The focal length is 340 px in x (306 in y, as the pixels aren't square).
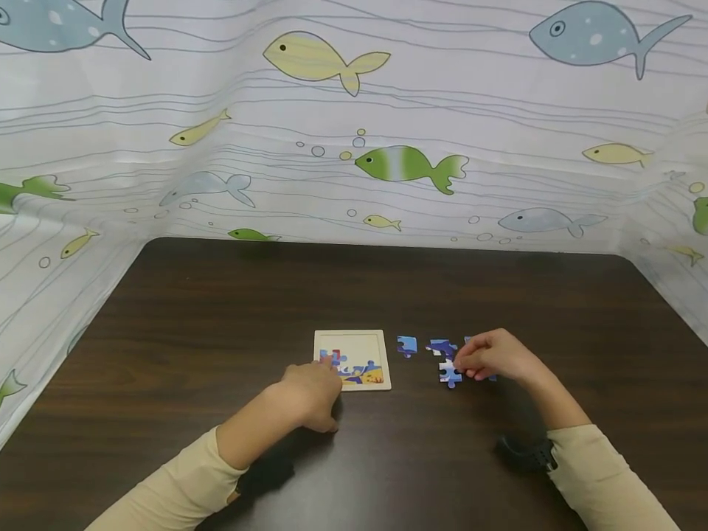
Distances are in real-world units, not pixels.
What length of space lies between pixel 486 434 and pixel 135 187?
24.42 inches

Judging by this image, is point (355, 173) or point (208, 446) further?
point (355, 173)

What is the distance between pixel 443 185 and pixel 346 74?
238 millimetres

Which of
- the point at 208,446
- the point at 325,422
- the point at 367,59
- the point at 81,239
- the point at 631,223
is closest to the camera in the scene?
the point at 208,446

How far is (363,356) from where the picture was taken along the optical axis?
51.4 centimetres

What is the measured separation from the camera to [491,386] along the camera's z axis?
501mm

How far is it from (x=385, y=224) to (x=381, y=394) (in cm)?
32.2

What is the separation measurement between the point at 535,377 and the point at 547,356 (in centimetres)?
21.1

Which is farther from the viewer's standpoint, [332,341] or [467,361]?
[332,341]

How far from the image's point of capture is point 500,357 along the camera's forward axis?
1.456ft

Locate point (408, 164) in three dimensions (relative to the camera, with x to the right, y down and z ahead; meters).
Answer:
(0.087, -0.179, 0.545)

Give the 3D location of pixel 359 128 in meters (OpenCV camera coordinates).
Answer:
(0.008, -0.217, 0.487)

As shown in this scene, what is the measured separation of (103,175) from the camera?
45.8 cm

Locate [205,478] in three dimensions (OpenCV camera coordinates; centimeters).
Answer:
(-13.1, 20.9, 30.2)

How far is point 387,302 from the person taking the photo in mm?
609

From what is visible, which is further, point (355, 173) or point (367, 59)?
point (355, 173)

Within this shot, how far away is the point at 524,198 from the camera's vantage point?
556mm

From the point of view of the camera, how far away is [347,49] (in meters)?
0.397

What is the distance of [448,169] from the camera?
1.764 ft

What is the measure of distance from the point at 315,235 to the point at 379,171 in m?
0.190

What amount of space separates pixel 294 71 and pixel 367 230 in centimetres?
31.4

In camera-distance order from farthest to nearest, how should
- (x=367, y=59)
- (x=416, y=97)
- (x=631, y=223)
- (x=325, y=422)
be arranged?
(x=631, y=223)
(x=416, y=97)
(x=367, y=59)
(x=325, y=422)

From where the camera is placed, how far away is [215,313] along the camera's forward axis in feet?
1.842
